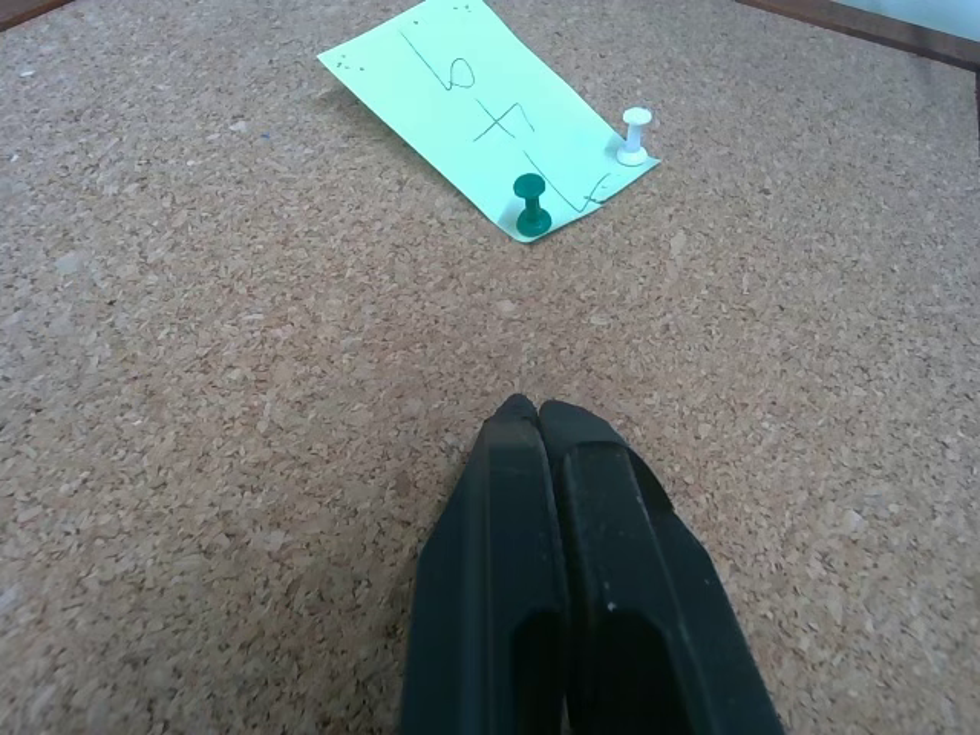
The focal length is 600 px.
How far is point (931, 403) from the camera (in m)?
0.119
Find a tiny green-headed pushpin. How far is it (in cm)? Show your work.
Position in the image: (529, 187)
Edges: (529, 173), (534, 236)
Span in the image = √((534 − 529)² + (236 − 173)²) = 63 px
Actual span ≈ 1.4 cm
Distance = focal length × actual span / span in the image = 600 × 1.4 / 63 = 13.3 cm
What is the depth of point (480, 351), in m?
0.115
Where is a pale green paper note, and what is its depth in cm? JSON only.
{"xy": [444, 72], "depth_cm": 15.5}
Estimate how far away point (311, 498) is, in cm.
9.5
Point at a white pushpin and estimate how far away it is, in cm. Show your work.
Position in the image: (637, 118)
Edges: (631, 166), (638, 108)
Span in the image = √((638 − 631)² + (166 − 108)²) = 58 px
Actual span ≈ 1.4 cm
Distance = focal length × actual span / span in the image = 600 × 1.4 / 58 = 14.5 cm
